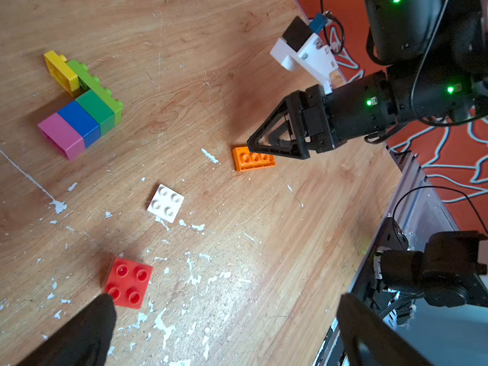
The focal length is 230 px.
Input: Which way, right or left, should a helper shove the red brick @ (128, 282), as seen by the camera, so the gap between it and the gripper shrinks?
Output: right
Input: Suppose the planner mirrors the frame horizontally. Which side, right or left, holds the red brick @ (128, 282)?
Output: right
